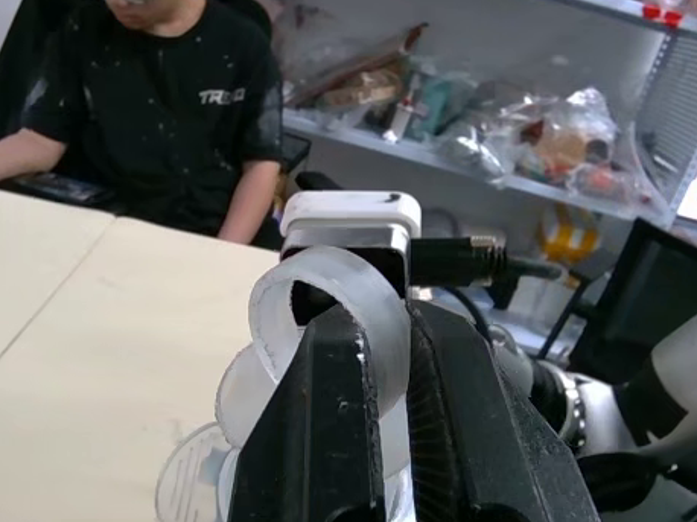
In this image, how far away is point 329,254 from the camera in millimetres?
110

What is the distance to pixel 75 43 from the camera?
100.3cm

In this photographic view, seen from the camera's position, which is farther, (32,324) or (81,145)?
(81,145)

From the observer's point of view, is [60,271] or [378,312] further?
[60,271]

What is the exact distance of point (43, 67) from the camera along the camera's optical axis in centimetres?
101.3

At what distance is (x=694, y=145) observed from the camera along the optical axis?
1.489m

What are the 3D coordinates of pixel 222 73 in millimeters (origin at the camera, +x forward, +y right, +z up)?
(1041, -218, 326)

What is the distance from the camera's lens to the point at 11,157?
35.38 inches

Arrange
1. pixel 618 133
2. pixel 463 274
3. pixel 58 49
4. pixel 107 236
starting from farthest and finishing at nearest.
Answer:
pixel 618 133
pixel 58 49
pixel 107 236
pixel 463 274

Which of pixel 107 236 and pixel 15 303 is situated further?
pixel 107 236

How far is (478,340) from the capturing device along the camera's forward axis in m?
0.084

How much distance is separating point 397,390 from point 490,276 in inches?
3.61

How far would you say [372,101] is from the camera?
4.936 ft

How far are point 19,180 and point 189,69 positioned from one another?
13.30 inches

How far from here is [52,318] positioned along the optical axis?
47.4 cm

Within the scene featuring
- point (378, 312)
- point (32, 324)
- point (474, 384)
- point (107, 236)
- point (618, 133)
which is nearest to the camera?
point (474, 384)

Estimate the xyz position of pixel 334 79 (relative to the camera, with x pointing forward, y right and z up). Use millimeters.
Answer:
(1546, -37, 464)

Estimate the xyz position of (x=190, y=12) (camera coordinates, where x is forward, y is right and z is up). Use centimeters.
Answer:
(102.6, -27.0, 42.7)

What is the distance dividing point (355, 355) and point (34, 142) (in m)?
1.048

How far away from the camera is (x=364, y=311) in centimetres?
9.6

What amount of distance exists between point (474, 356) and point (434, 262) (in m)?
0.098

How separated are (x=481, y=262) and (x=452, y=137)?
1.382 metres

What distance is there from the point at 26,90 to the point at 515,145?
1.108 meters
